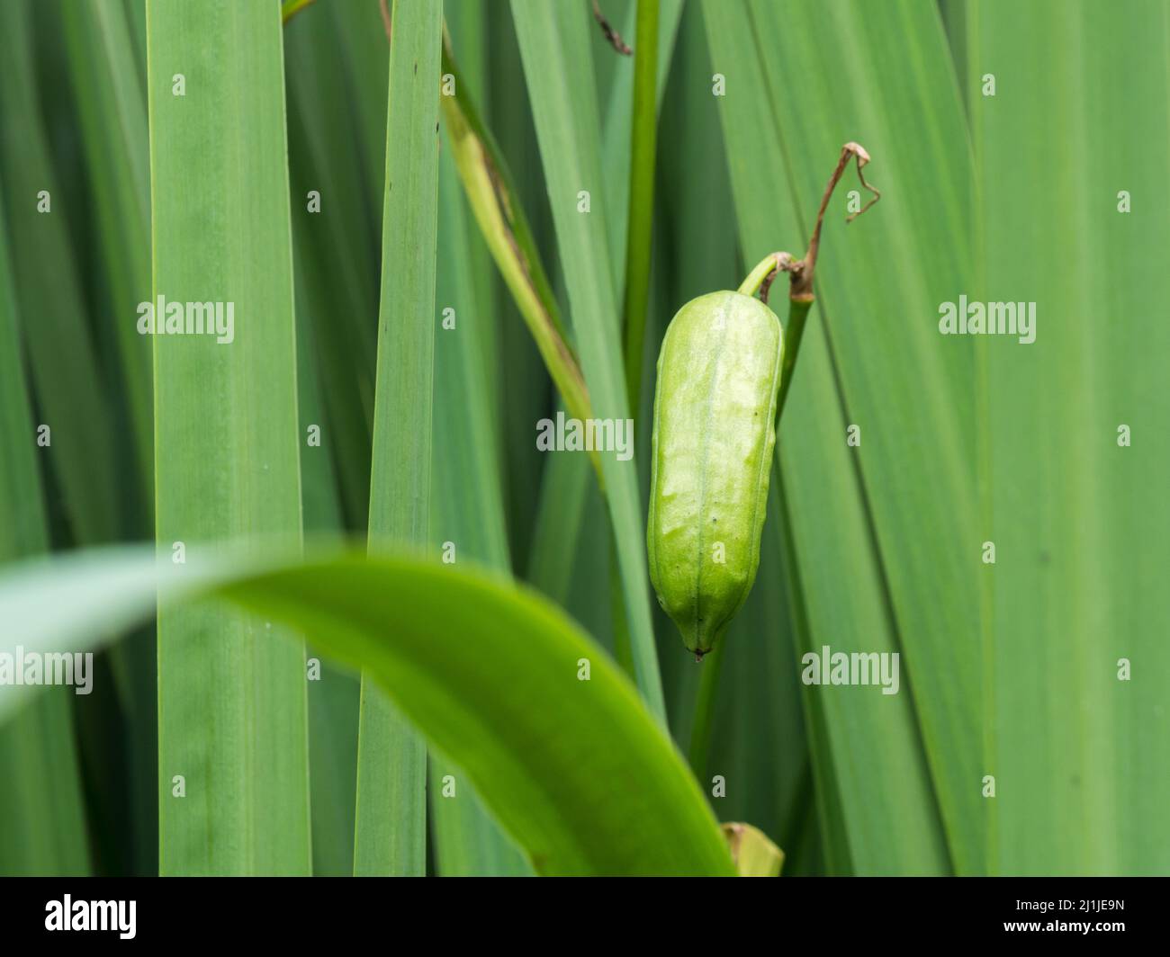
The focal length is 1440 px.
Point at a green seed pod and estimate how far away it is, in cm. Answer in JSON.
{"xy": [713, 458], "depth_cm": 21.5}
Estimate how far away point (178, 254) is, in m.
0.212
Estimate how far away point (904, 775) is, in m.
0.273
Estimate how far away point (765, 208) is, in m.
0.286
